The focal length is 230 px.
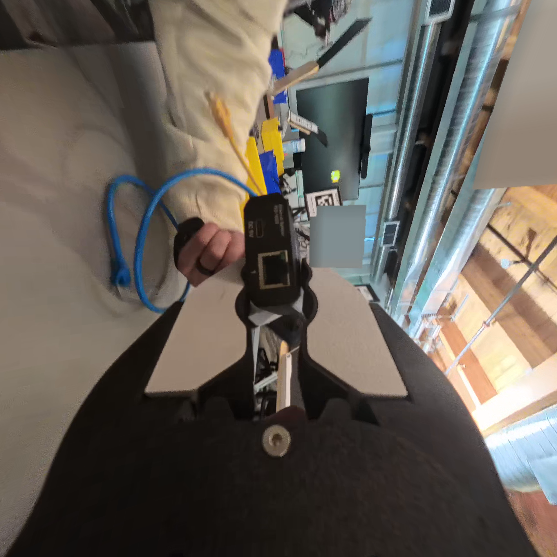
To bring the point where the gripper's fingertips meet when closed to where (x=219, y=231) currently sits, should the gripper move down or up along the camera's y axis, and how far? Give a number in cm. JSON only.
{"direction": "up", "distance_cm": 4.1}

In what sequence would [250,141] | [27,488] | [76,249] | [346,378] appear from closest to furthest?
[346,378], [27,488], [76,249], [250,141]

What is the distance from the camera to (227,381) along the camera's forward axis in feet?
0.220

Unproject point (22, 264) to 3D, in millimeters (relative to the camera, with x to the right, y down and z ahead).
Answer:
(-180, -10, 165)

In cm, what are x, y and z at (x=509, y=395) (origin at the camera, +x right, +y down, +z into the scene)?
(251.3, 127.1, 253.8)

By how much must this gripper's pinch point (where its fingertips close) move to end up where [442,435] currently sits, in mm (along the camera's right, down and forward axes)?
(39, 46, -89)

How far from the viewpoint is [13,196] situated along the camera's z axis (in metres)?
0.163

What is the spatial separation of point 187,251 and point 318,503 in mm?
237

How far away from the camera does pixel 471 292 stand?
133.62 inches

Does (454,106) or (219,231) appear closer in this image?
(219,231)

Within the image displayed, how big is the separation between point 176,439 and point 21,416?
194mm

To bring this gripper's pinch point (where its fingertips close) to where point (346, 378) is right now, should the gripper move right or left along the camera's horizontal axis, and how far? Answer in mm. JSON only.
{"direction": "right", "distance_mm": 20}

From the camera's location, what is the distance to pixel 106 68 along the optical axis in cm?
25.4

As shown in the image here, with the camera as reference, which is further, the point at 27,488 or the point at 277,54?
the point at 277,54

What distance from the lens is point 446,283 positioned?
370.3 cm

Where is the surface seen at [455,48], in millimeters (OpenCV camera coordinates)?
(2549, -3315, 3374)

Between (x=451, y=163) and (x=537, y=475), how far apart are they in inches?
131.76

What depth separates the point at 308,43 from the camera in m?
3.700

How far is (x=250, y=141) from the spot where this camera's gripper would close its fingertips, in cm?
48.3

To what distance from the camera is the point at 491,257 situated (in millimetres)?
3386

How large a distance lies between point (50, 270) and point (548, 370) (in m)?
3.322

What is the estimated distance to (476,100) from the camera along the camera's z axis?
260.8cm

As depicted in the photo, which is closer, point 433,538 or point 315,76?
point 433,538

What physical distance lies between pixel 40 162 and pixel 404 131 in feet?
17.211

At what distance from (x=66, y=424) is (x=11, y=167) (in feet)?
0.638

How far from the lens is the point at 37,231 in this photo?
0.576 ft

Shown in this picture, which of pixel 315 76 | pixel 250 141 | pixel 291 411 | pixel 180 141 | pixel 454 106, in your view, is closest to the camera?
pixel 291 411
